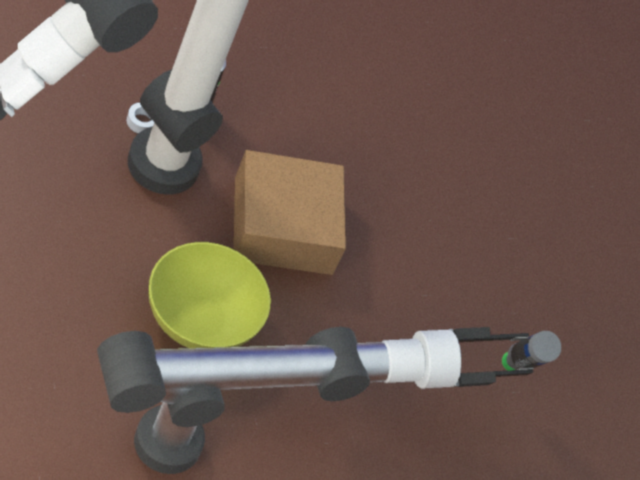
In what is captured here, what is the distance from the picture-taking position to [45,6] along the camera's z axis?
9.523 ft

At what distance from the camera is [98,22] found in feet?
7.257

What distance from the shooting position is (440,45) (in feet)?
10.179

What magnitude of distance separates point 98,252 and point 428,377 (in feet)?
1.801

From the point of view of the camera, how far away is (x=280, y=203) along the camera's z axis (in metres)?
2.701

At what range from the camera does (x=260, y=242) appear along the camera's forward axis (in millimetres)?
2671

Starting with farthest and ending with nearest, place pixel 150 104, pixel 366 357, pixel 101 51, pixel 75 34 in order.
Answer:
1. pixel 101 51
2. pixel 150 104
3. pixel 366 357
4. pixel 75 34

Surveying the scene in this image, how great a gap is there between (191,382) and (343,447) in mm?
356

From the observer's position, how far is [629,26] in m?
3.267

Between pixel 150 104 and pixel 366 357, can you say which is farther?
pixel 150 104

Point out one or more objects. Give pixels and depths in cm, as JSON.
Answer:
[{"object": "bowl", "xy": [208, 296], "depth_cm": 265.3}]

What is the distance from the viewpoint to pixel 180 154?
270.3cm

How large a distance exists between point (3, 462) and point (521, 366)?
0.770m

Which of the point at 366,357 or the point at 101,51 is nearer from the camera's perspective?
the point at 366,357

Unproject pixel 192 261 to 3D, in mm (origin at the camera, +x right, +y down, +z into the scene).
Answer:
(-195, 33, 2643)

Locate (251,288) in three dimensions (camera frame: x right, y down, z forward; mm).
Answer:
(-105, 74, 2641)

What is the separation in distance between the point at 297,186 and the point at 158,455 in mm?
522

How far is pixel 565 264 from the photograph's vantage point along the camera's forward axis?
2.890 metres
